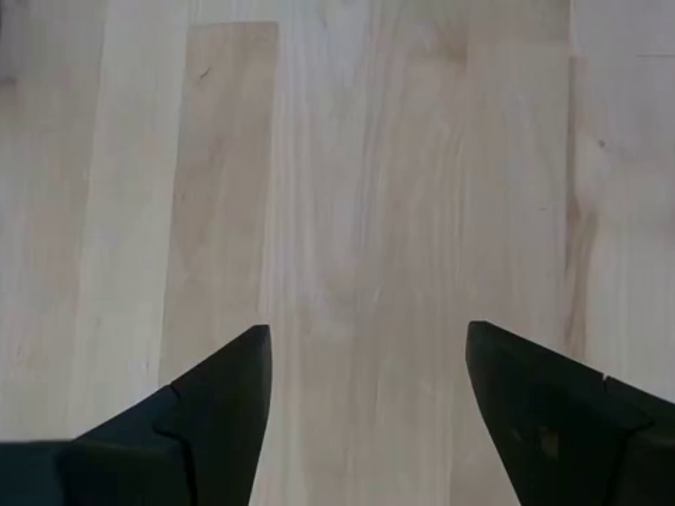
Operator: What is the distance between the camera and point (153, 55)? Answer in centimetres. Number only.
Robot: 23.4
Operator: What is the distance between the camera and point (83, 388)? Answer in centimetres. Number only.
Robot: 21.9
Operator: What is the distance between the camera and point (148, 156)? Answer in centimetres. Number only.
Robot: 22.9
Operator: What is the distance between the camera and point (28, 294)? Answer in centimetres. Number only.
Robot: 22.7
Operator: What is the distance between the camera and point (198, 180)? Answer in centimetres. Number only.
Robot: 22.5
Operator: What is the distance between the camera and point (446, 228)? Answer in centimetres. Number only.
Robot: 21.3
